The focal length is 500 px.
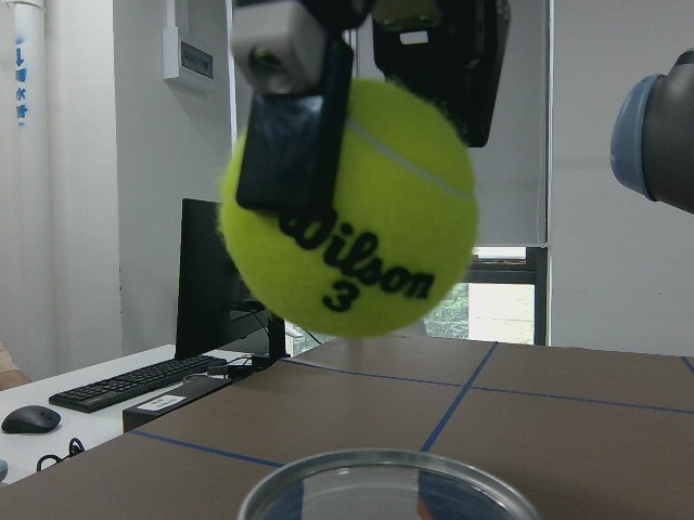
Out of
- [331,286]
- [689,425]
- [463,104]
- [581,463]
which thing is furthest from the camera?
[689,425]

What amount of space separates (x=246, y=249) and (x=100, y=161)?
2348mm

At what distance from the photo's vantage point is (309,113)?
0.105 meters

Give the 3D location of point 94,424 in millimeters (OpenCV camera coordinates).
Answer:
(-501, 323, 999)

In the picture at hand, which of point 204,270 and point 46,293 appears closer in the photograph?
point 204,270

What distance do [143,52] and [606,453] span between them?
2.399 metres

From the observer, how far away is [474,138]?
0.593 ft

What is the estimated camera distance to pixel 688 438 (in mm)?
678

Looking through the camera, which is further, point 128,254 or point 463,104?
point 128,254

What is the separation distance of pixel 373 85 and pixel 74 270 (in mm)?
2466

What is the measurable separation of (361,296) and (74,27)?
8.518ft

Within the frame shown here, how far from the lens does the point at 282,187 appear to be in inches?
4.23

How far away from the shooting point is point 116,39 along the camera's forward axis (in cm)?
215.2

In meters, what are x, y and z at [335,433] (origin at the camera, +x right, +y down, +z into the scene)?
(-0.016, 0.239, 0.700)

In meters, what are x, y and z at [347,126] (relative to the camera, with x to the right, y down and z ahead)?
(0.000, -0.030, 0.111)

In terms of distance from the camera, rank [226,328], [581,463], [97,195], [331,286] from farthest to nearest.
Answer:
[97,195] → [226,328] → [581,463] → [331,286]

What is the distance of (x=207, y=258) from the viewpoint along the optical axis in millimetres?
1027

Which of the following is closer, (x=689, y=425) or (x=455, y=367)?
(x=689, y=425)

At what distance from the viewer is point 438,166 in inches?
4.71

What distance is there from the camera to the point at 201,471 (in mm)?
590

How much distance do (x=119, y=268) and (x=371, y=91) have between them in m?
2.284

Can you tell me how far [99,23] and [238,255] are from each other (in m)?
2.487

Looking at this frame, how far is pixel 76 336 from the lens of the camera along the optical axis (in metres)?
2.273
